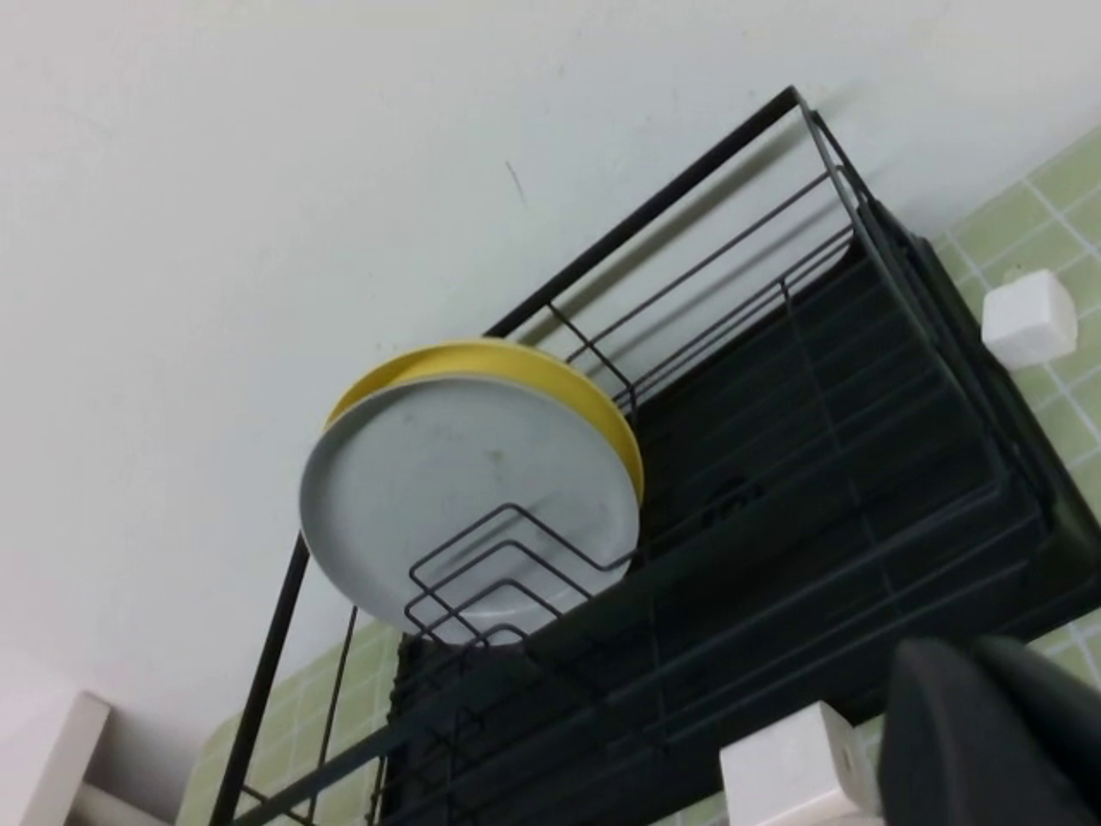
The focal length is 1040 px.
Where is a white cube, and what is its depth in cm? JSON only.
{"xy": [1029, 319], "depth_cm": 51.1}
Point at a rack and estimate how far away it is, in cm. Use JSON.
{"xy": [862, 491], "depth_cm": 52.5}
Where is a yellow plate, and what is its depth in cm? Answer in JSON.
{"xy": [479, 357], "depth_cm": 56.5}
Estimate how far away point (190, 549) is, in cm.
86.6
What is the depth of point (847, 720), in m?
0.459
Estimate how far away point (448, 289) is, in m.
0.730
